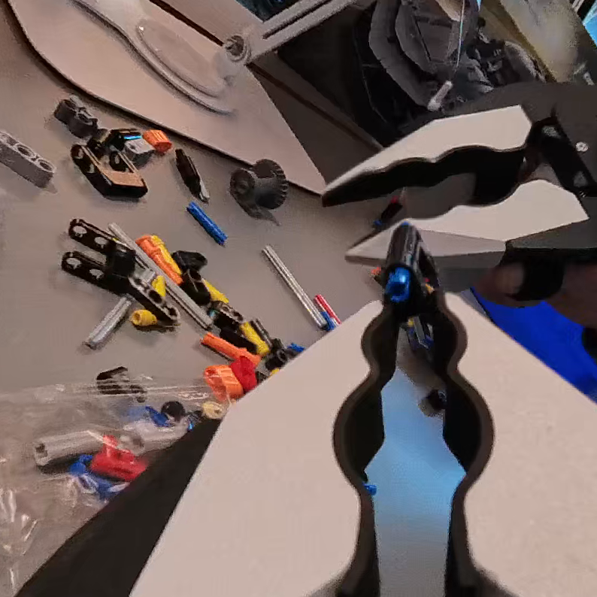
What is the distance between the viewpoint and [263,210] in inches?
15.33

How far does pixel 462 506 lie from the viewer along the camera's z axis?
0.242ft

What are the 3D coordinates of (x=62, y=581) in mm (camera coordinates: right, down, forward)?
(-26, 33, 73)

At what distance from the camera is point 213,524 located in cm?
7.7

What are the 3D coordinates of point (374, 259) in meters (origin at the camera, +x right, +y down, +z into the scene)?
(0.033, -0.015, 0.249)

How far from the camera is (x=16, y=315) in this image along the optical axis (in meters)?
0.207

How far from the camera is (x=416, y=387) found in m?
0.365

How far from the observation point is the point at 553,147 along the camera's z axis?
269mm

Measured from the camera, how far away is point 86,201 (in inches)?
10.85

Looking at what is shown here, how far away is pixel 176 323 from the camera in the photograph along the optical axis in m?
0.246

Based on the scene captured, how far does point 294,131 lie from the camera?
0.549 meters
